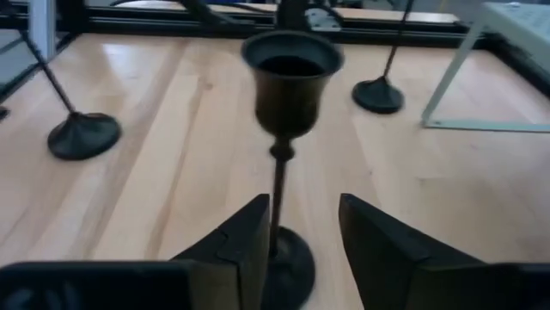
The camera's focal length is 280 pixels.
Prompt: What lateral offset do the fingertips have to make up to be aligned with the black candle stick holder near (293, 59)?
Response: left by 0.2 inches

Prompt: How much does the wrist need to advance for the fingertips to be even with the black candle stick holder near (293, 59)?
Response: 0.2 inches

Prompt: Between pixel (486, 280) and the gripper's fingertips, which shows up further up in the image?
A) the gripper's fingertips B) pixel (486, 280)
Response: A

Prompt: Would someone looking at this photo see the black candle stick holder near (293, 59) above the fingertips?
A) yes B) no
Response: A

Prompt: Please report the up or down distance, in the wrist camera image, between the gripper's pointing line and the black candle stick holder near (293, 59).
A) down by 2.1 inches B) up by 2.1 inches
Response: B

